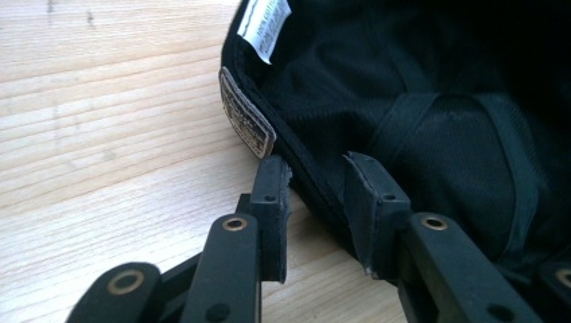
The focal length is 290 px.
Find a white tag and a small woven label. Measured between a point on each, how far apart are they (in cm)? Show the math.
White tag: pixel (264, 24), depth ≈ 9.2 cm
Small woven label: pixel (247, 123), depth ≈ 9.2 cm
Gap in the image plane ≈ 3.2 cm
Depth gap = 9.2 - 9.2 = 0.0 cm
Straight-line distance = √(gap in the image plane² + depth gap²) = √(3.2² + 0.0²) = 3.2 cm
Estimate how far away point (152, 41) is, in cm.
17.2
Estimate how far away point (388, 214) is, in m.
0.072
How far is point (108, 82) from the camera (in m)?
0.153
